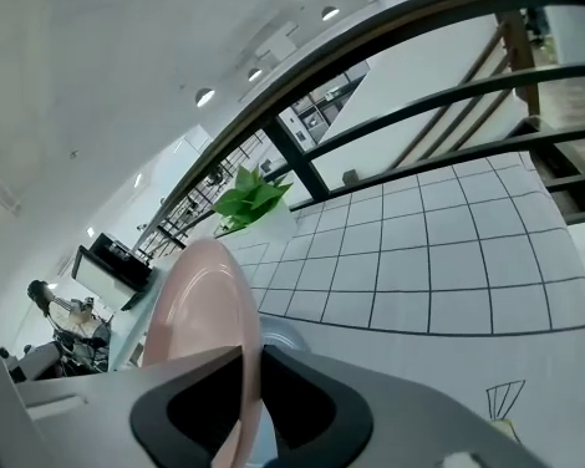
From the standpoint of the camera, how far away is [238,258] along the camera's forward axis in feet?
1.722

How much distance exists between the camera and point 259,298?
0.357 metres

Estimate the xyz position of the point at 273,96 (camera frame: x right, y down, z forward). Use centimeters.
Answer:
(-4.1, -38.0, 45.9)

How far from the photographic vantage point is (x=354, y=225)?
34.5 cm

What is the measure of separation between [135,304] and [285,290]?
1.252 metres

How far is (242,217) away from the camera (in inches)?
14.42

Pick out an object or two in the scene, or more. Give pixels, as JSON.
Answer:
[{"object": "pink plate", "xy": [203, 305]}, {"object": "pale blue plate", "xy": [281, 340]}]

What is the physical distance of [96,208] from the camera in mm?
2558

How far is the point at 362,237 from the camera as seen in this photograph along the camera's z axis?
0.314 meters

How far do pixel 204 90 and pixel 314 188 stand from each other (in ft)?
14.829

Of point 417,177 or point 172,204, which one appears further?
point 172,204

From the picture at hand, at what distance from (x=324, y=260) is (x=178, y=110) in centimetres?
553.1

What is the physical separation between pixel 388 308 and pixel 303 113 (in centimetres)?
831.0

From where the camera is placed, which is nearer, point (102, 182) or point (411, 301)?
point (411, 301)

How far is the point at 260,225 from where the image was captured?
0.387 metres

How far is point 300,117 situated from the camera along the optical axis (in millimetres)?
7043

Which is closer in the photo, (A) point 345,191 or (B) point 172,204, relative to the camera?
(A) point 345,191

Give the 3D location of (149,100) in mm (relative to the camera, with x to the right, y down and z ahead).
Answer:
(-3043, -3161, 3031)
